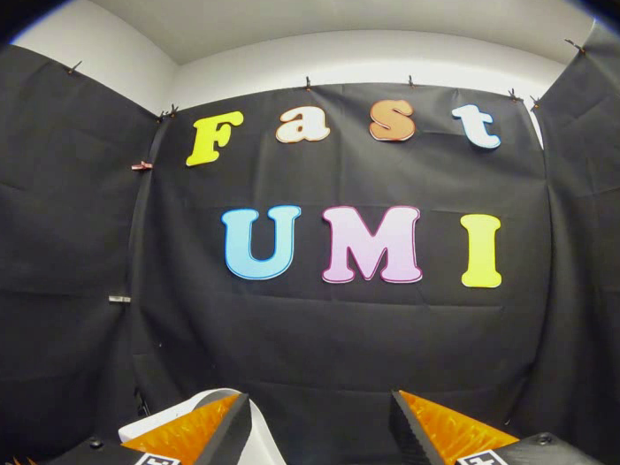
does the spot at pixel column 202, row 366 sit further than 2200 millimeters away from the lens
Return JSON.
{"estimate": false}
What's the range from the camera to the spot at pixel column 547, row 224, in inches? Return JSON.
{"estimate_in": 33.0}
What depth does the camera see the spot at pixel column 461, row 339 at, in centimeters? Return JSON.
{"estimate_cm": 82.1}
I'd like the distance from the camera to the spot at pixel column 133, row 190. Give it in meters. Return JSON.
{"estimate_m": 1.301}
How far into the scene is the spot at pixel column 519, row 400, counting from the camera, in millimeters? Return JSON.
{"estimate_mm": 707}
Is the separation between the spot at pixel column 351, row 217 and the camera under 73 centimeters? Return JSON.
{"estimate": false}
